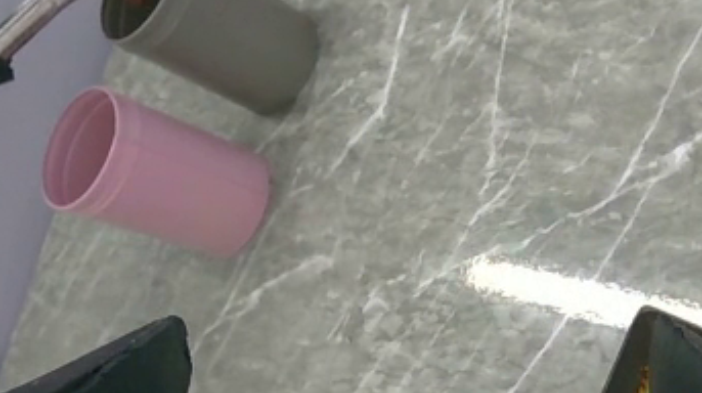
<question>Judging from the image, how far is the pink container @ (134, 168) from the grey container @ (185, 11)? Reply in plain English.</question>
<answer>~13.1 cm</answer>
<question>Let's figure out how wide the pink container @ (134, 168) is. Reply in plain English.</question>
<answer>Somewhere near 9.6 cm.</answer>
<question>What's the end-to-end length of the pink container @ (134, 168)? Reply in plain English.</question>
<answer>About 18.5 cm.</answer>
